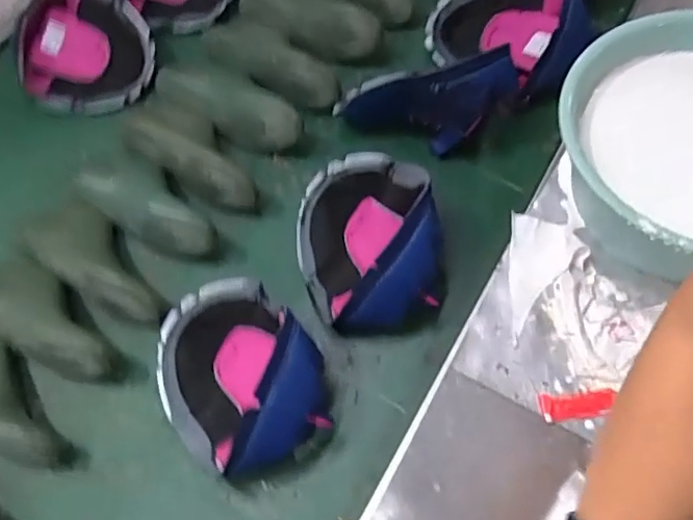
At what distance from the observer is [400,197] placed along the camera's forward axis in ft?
2.200

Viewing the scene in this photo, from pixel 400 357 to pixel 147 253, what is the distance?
33.2 centimetres

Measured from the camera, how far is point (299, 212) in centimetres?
72.3

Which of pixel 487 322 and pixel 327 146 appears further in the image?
pixel 327 146

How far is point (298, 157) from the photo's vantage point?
0.760 meters

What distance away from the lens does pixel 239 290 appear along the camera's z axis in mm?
642

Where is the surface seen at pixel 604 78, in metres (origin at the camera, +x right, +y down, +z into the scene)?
(0.289, -0.204, 0.679)

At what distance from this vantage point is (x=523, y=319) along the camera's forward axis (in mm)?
638

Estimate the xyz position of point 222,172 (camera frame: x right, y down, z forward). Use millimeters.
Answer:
(-144, -102, 701)

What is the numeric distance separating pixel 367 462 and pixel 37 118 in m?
0.603

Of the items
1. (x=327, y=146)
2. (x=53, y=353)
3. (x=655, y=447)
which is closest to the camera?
(x=655, y=447)

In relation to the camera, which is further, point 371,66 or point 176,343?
point 371,66

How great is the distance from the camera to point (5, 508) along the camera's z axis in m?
0.608

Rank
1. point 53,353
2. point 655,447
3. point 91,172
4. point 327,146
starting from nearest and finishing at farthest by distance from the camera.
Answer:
point 655,447 → point 53,353 → point 91,172 → point 327,146

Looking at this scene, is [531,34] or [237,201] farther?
[531,34]

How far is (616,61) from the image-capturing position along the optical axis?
0.672 metres

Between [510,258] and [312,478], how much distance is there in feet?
1.032

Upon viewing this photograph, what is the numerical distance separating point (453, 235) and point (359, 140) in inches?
7.42

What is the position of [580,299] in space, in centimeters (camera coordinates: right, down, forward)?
(25.1, 4.2, 65.0)

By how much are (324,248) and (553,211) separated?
0.268m

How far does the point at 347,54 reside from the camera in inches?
33.09

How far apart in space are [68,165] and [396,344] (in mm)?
470

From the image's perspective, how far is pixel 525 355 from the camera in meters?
0.622
